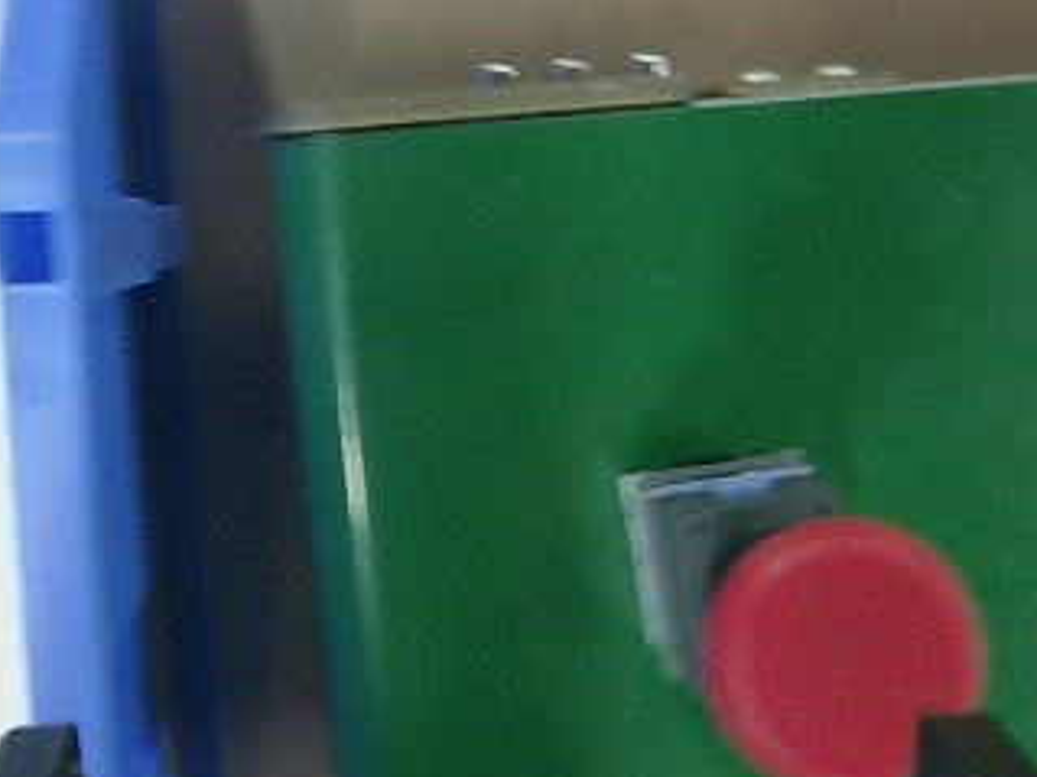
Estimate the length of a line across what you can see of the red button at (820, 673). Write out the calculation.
Physical size ≈ 4.2 cm
Opposite edges: (746, 755), (933, 551)
Apparent size = √((933 − 746)² + (755 − 551)²) = 277 px
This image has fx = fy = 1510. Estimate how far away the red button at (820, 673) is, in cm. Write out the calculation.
Depth = focal length × physical size ÷ apparent size = 1510 × 4.2 ÷ 277 = 22.9 cm
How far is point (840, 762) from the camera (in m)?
0.226
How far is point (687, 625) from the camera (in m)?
0.260
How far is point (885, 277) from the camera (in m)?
0.281
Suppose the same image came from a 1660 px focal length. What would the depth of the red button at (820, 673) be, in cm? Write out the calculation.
Depth = focal length × physical size ÷ apparent size = 1660 × 4.2 ÷ 277 = 25.2 cm
